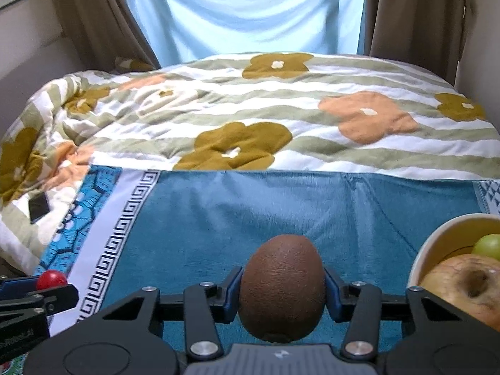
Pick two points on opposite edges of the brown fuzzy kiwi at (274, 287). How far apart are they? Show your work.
Real size: about 3.8 cm
Opposite edges: (240, 285), (325, 291)
Size in pixels = sqrt((325 - 240)^2 + (291 - 285)^2) = 85 px
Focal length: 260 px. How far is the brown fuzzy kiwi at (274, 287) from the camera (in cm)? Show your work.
Depth = focal length * real size / size in pixels = 260 * 3.8 / 85 = 11.6 cm
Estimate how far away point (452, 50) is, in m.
0.903
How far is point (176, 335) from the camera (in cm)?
17.7
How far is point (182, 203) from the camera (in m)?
0.265
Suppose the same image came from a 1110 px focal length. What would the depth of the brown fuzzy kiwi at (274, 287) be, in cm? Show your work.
Depth = focal length * real size / size in pixels = 1110 * 3.8 / 85 = 49.6 cm
